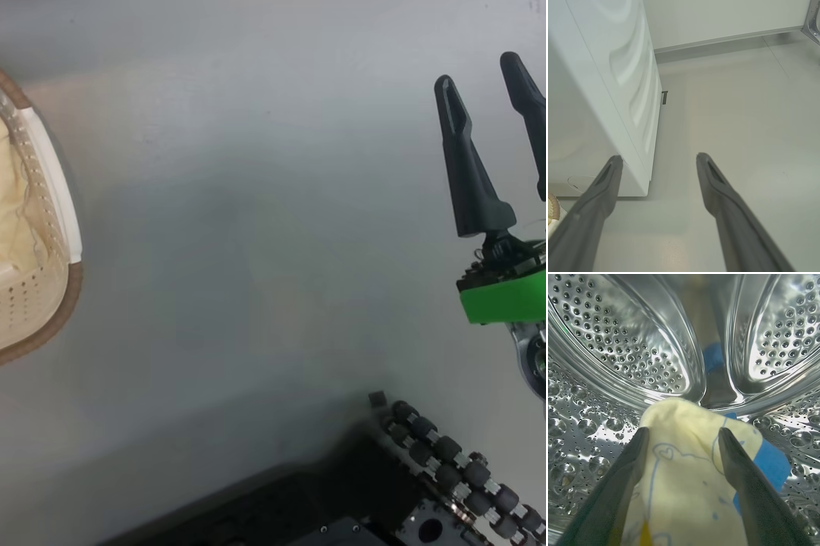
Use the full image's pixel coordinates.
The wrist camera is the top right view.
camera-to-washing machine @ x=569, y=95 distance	20 centimeters
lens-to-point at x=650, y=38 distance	55 centimeters
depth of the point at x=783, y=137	53 centimeters
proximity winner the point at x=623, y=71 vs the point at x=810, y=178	The point at x=623, y=71
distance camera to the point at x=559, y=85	19 centimeters
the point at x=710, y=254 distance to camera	37 centimeters
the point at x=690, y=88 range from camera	73 centimeters
